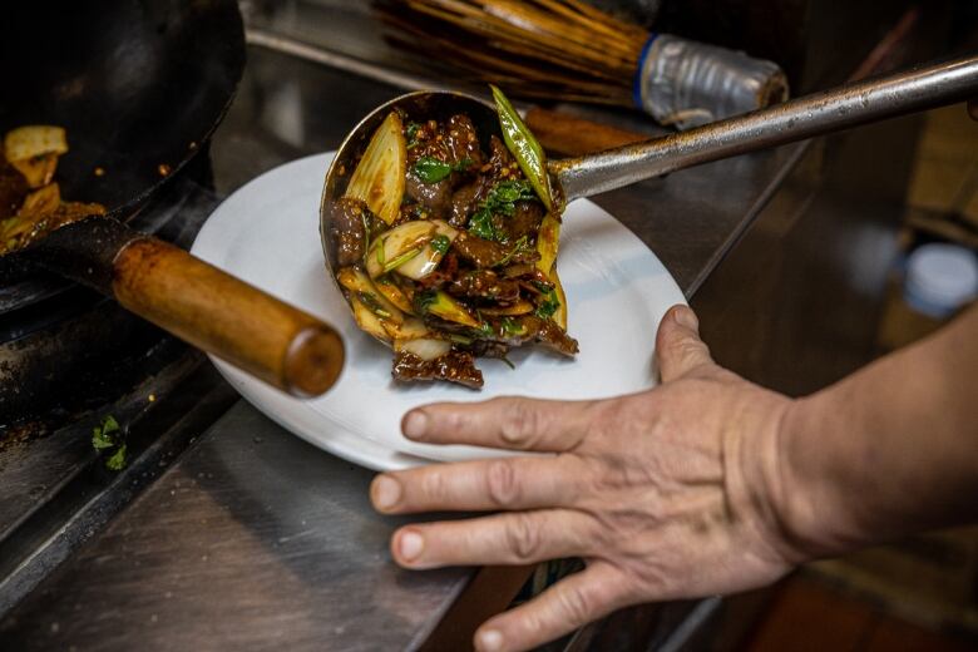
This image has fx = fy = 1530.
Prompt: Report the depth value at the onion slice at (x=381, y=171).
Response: The camera is 835 millimetres from the onion slice at (x=381, y=171).

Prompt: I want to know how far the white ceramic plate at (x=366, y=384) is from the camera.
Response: Depth: 813 millimetres.

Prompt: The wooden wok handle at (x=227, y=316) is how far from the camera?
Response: 700 millimetres, roughly.

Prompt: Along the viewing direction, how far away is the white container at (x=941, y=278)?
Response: The white container at (x=941, y=278) sits about 1620 millimetres away.

